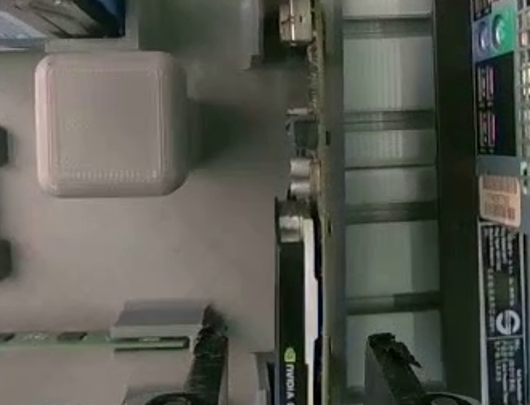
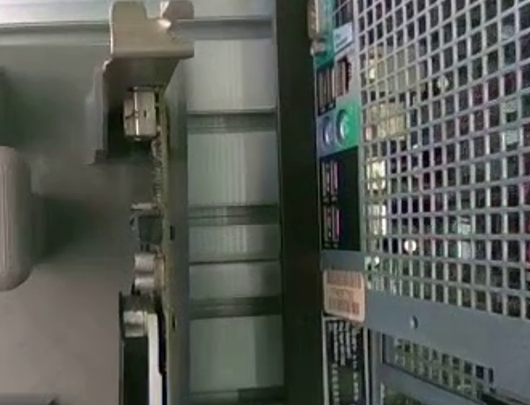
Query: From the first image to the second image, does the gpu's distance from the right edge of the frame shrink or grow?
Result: grow
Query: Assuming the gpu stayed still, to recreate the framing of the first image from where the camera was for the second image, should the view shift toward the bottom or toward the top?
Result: toward the bottom
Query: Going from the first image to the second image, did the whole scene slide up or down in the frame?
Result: down
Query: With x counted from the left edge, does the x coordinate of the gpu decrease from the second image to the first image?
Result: no
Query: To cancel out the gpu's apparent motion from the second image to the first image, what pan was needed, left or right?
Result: right
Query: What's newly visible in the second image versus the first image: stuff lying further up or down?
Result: up
